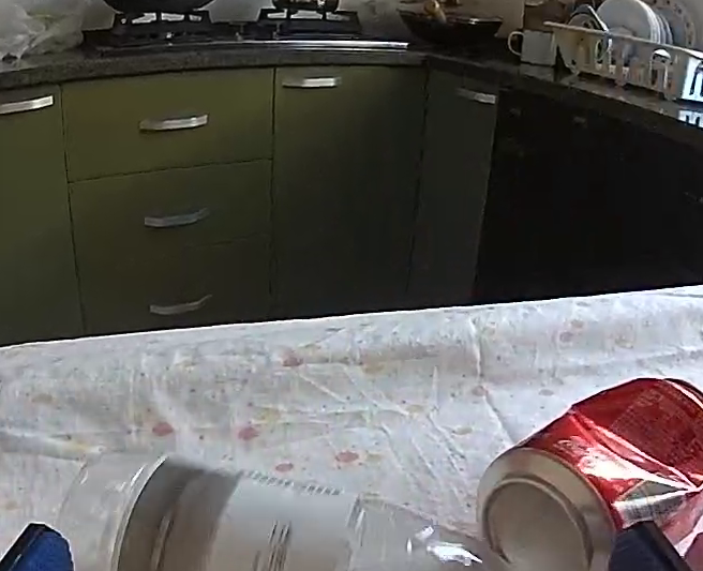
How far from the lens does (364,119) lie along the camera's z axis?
5.091 feet

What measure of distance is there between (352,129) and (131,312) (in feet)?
2.209

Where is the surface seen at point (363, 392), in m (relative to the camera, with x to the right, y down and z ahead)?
(0.006, 0.055, 0.336)

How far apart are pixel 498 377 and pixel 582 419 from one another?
0.119m

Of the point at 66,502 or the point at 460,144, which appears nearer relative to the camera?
the point at 66,502

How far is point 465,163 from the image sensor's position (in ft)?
4.925

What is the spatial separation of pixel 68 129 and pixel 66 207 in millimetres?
170

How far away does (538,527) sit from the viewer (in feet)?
0.696

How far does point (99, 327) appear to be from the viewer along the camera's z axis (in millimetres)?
1457

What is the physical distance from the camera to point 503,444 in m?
0.314

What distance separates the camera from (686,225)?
0.992 meters

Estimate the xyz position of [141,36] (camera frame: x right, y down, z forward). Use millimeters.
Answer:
(-500, -615, 1472)

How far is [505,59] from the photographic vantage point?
1535mm

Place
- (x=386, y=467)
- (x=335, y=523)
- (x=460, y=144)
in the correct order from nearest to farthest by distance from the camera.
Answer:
1. (x=335, y=523)
2. (x=386, y=467)
3. (x=460, y=144)

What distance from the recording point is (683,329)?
0.414 meters

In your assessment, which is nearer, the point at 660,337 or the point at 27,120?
the point at 660,337

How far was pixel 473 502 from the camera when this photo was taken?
27.6 centimetres

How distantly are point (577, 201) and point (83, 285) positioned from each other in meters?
1.062

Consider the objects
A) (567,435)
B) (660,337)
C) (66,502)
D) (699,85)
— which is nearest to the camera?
(567,435)

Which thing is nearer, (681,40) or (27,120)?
(27,120)

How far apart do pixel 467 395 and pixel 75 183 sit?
1.189 meters

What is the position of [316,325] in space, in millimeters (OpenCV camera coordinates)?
(-20, 22, 371)

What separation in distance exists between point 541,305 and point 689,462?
18.1 cm
